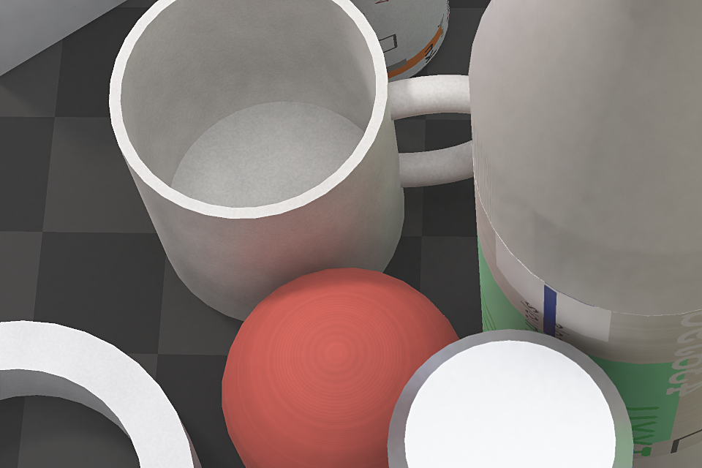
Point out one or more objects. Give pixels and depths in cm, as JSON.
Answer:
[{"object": "mug", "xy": [272, 140], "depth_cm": 62.1}]

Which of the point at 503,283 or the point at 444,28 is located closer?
the point at 503,283

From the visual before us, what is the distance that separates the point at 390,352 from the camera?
20.87 inches

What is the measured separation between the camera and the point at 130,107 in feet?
1.828

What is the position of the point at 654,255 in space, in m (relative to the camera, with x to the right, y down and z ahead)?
(0.059, 0.004, 0.406)

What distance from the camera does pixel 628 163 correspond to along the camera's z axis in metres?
0.389

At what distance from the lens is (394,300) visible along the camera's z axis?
21.29 inches

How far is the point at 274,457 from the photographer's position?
0.535m

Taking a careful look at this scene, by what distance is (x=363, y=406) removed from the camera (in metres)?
0.526

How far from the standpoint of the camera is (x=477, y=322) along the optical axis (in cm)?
59.9

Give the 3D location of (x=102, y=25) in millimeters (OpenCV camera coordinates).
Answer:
(-77, -64, 644)

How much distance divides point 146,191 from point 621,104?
7.60 inches

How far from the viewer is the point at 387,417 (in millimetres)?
528

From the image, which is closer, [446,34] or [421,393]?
[421,393]

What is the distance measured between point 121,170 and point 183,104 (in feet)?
0.123

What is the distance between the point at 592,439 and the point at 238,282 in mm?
155

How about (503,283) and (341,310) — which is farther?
(341,310)

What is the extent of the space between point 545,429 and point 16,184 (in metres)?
0.236
